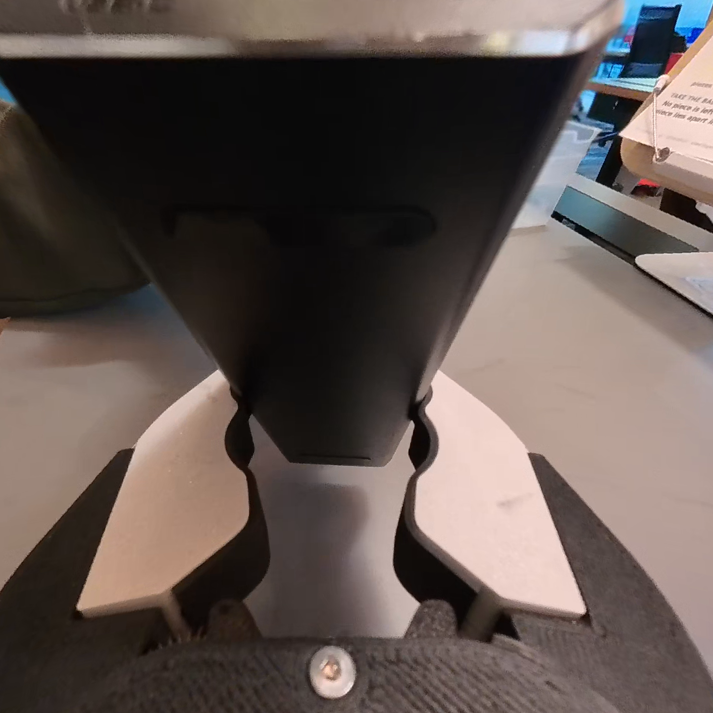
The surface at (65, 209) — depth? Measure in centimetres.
It's about 25.4 cm away.

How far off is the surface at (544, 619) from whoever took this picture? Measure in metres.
Its depth is about 0.058 m.

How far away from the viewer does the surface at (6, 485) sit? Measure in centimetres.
Somewhere near 18.3 cm.

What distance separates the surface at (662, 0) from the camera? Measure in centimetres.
Roughly 508.1 cm from the viewpoint.

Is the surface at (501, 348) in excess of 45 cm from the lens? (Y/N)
N

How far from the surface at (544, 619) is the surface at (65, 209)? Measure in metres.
About 0.319 m, straight-line.

